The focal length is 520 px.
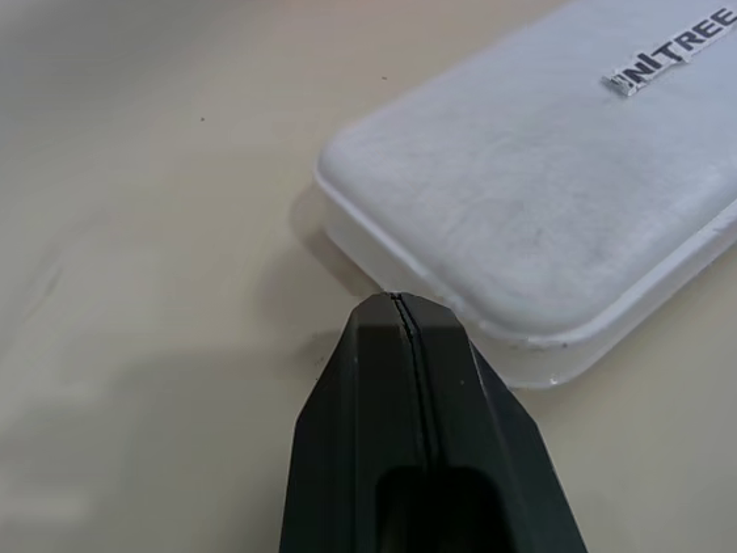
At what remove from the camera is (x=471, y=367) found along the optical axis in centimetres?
6.9

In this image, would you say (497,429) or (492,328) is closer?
(497,429)

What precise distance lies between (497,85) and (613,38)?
38 mm

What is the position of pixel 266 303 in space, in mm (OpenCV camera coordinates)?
(-26, 7, 135)

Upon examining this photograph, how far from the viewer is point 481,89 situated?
5.05 inches

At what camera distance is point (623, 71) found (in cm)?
13.0

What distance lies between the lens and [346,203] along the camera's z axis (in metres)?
0.113

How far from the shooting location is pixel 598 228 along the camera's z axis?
0.102 m

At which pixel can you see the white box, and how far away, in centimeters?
(557, 184), 10.9 centimeters

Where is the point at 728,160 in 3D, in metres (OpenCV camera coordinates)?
(0.079, -0.025, 0.113)

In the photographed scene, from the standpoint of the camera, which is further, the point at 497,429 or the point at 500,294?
the point at 500,294

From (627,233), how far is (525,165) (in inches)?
1.00

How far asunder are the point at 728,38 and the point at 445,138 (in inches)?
3.41

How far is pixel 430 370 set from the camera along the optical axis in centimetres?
6.8

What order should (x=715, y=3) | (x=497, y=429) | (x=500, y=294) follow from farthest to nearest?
(x=715, y=3) > (x=500, y=294) > (x=497, y=429)

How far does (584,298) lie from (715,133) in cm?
5.9

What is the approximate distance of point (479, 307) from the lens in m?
0.096

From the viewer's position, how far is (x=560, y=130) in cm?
11.8
